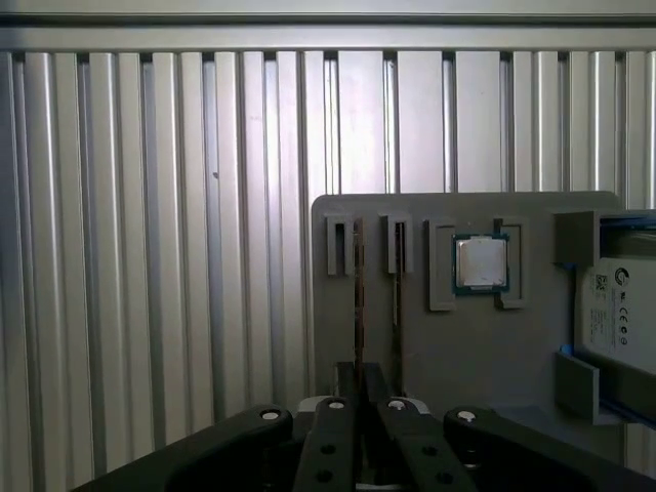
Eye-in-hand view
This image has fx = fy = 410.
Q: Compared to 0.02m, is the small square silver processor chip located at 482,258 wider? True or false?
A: True
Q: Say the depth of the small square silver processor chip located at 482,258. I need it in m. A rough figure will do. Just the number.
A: 0.25
